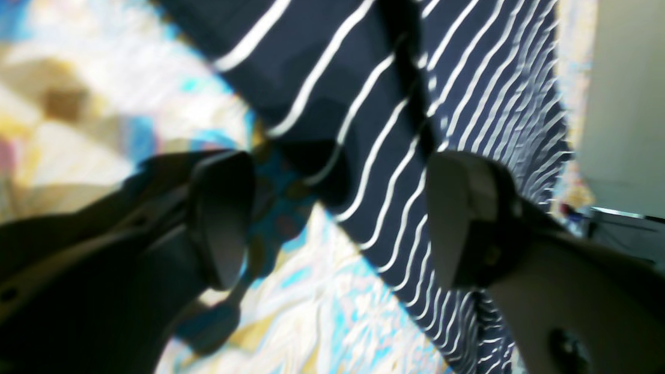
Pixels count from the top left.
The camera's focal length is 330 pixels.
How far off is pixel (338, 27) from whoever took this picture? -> Estimated at 13.3 centimeters.
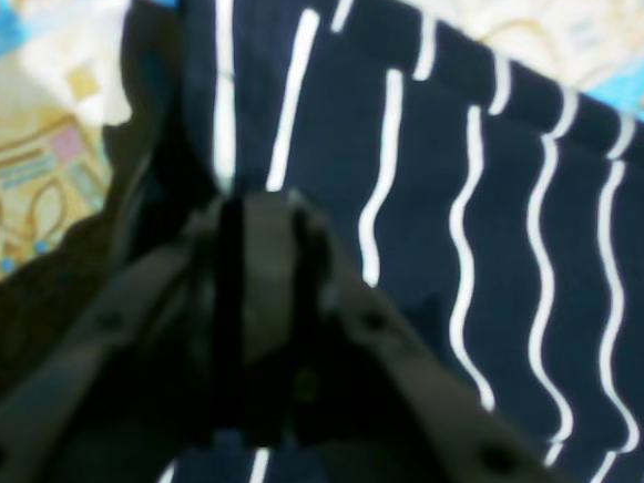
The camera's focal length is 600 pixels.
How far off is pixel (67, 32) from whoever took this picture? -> Estimated at 13.4 centimeters.
